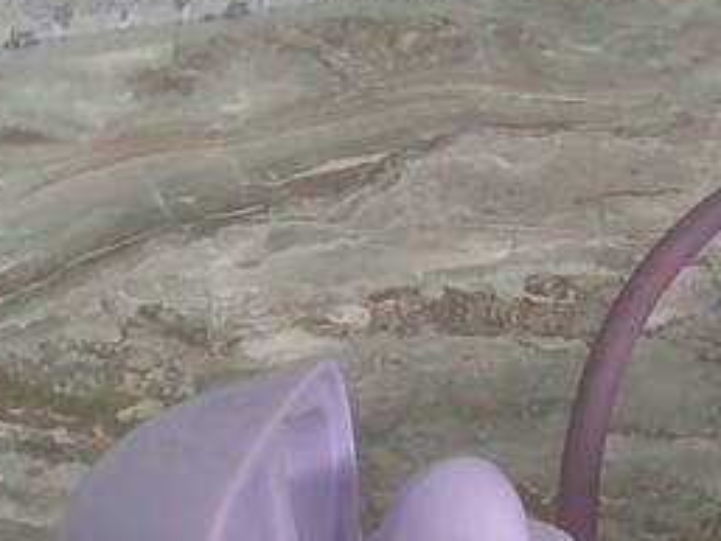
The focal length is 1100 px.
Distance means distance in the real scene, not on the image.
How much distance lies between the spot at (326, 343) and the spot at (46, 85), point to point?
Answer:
about 7.4 inches
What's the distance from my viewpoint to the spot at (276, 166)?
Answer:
about 19.5 inches
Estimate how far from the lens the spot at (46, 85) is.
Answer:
about 20.0 inches
